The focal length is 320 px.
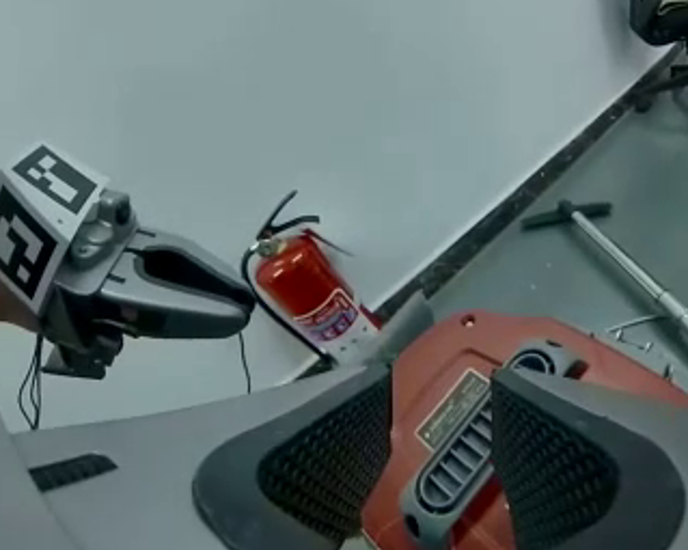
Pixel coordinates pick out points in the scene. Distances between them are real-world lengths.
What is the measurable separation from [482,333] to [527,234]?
74.1cm

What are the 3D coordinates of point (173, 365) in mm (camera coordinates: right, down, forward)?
(-363, 197, 700)

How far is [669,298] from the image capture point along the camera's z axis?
416 millimetres

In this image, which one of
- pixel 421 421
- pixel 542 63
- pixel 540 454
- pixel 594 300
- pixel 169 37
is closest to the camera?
pixel 540 454

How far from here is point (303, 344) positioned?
714 millimetres

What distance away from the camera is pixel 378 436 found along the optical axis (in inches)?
4.27

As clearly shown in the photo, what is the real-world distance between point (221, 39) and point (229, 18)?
4.2 centimetres

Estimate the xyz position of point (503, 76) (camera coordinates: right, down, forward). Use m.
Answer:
(0.407, -0.527, 0.685)

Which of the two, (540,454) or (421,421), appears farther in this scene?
(421,421)

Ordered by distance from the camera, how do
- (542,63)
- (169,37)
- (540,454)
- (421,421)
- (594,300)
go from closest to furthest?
(540,454)
(421,421)
(169,37)
(594,300)
(542,63)

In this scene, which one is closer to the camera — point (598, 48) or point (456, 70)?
point (456, 70)

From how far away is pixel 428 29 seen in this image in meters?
0.576

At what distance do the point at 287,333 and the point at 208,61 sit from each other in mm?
560

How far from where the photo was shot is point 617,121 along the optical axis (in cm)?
91.2

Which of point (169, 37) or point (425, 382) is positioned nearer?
point (425, 382)

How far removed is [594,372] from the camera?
16.7 cm

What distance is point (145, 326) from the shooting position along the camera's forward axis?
226 mm

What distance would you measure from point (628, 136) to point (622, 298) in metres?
0.790

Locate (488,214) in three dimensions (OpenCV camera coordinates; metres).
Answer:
(0.407, -0.165, 0.849)

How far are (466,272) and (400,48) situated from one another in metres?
0.612

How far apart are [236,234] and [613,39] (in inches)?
57.95

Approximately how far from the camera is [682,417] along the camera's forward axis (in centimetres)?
5.1

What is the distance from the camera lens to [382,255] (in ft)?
2.592
